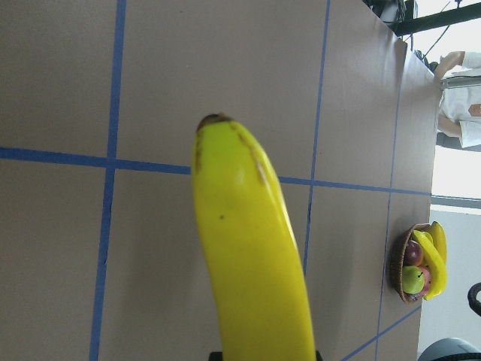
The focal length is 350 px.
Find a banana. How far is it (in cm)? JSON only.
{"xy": [251, 253], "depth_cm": 11.8}
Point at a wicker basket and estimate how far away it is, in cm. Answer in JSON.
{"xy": [398, 248], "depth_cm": 97.6}
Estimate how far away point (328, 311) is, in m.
0.725
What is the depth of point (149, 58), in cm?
38.5
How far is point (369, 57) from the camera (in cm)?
78.4
